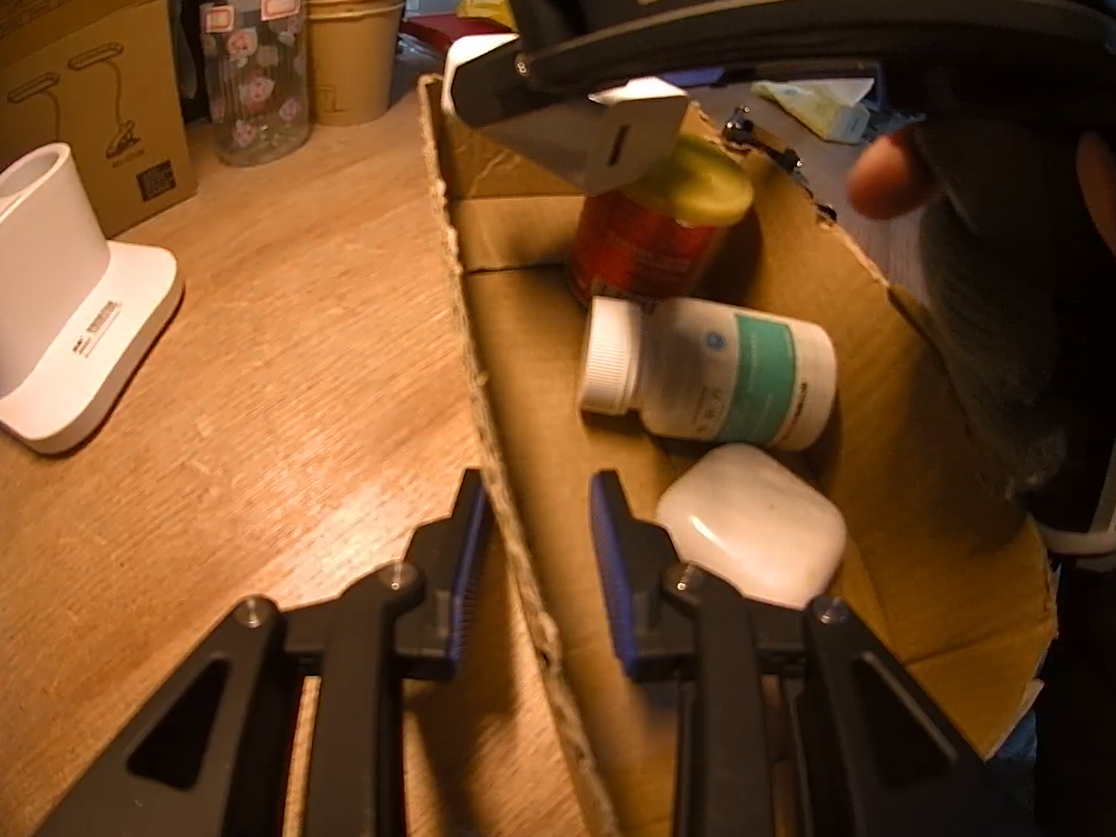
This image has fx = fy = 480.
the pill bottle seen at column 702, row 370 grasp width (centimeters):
3.9
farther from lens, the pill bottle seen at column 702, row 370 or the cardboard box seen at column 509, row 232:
cardboard box
